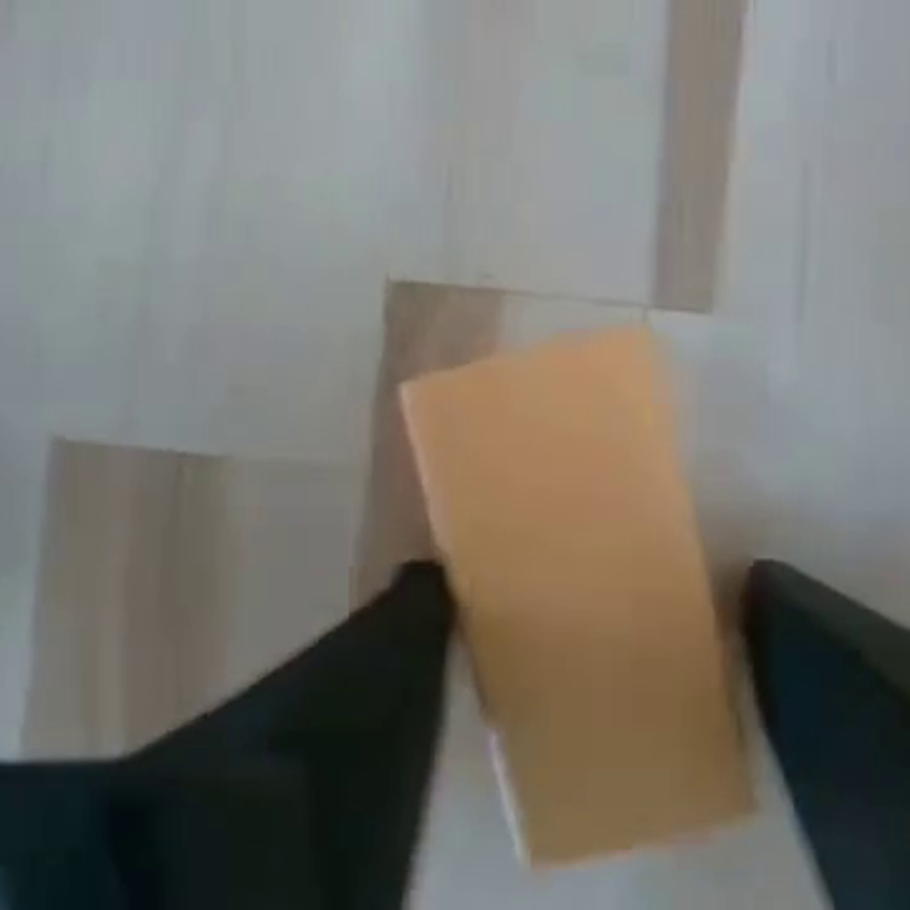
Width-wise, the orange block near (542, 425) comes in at 2.7 cm.
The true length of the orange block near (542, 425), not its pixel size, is 5.4 cm.
